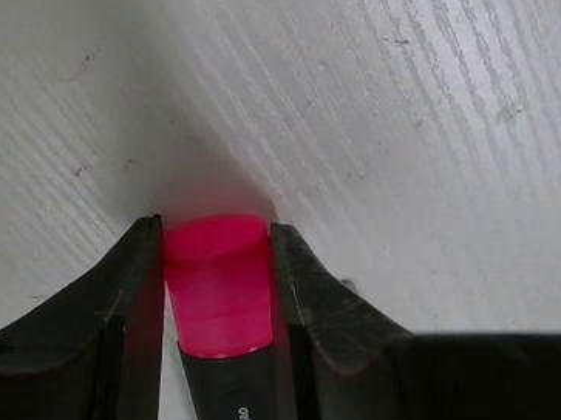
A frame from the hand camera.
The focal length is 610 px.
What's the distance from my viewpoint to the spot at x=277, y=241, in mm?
125 millimetres

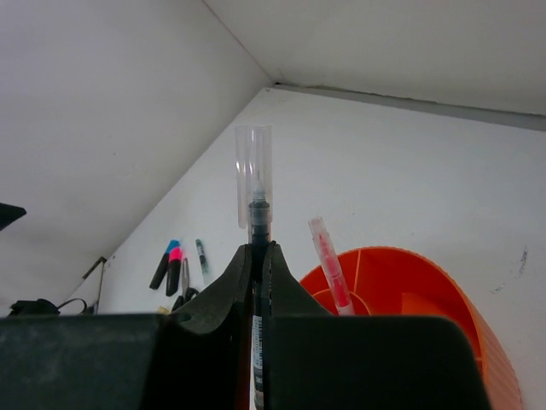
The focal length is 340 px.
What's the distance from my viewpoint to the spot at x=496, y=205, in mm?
297 millimetres

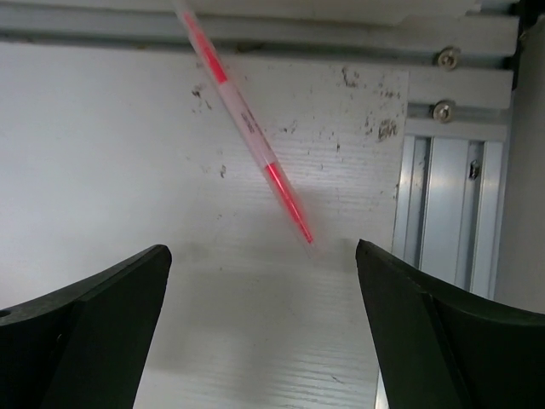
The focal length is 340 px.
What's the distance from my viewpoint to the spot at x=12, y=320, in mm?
68 millimetres

